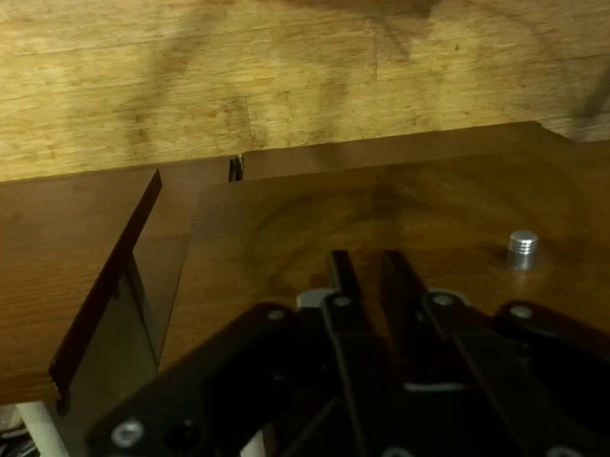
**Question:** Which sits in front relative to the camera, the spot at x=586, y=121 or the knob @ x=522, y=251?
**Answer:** Going with the knob @ x=522, y=251.

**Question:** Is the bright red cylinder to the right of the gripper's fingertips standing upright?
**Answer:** Yes, but it's silver, not red.

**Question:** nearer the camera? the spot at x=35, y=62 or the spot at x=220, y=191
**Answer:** That's the spot at x=220, y=191.

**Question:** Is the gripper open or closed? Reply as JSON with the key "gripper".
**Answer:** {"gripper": "open"}

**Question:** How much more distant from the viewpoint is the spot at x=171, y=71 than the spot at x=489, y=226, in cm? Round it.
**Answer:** 75 cm, approximately.

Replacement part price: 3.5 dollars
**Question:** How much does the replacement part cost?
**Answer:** The replacement part costs 3.5 dollars.

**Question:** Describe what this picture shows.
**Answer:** A black robot gripper is held over a brown wooden surface with a small silver metal cylinder on it, and a lighter wood surface lies beyond.

